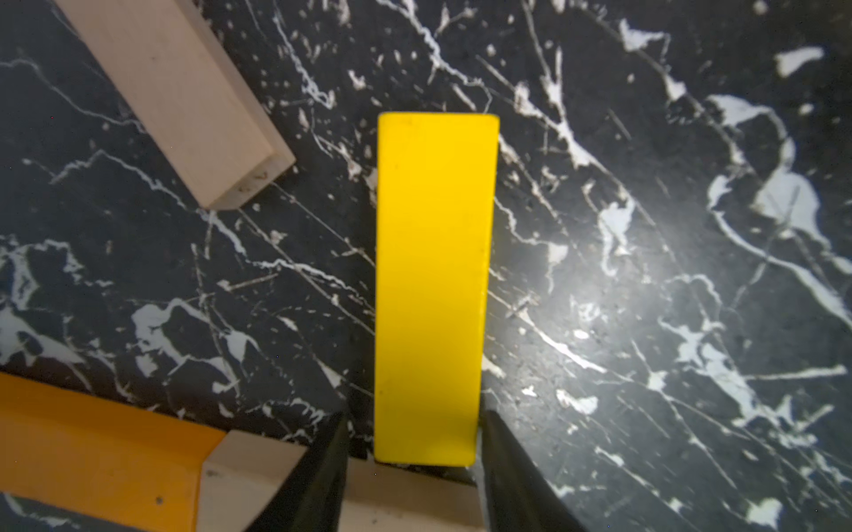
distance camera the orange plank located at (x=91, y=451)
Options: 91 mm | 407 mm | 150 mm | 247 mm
91 mm
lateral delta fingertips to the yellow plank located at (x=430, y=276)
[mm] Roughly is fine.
right: 3 mm
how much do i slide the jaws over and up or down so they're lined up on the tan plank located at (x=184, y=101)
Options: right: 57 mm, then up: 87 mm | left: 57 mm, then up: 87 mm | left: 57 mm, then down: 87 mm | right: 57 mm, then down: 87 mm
left: 57 mm, then up: 87 mm
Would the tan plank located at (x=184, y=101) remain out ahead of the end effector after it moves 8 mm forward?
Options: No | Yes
Yes
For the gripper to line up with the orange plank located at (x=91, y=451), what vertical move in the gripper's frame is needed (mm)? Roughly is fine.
down: 2 mm
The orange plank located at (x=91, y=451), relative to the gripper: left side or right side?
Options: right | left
left
